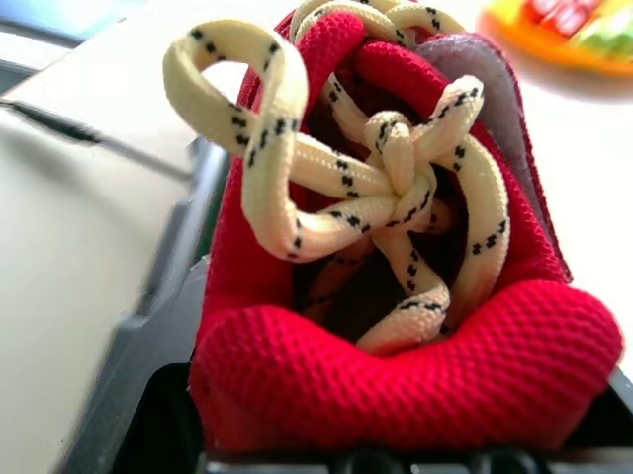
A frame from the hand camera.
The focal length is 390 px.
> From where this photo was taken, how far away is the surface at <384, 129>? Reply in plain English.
The surface at <384, 129> has a depth from the camera of 6.1 cm.
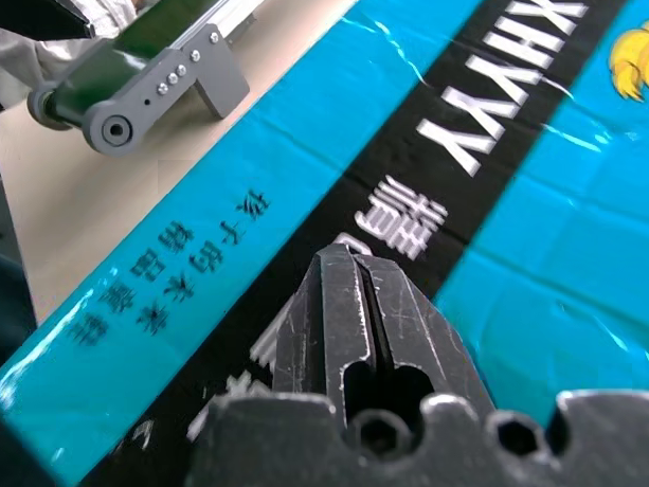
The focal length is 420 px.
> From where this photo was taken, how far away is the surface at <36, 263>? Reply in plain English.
The surface at <36, 263> has a depth from the camera of 30.8 cm.
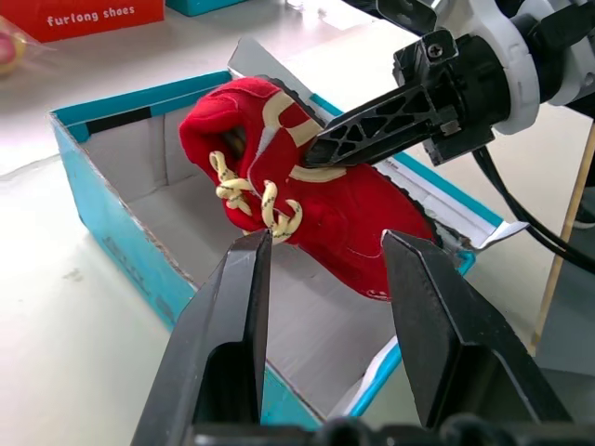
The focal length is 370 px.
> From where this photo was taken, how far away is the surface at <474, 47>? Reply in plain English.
The surface at <474, 47> has a depth from the camera of 15.8 cm.
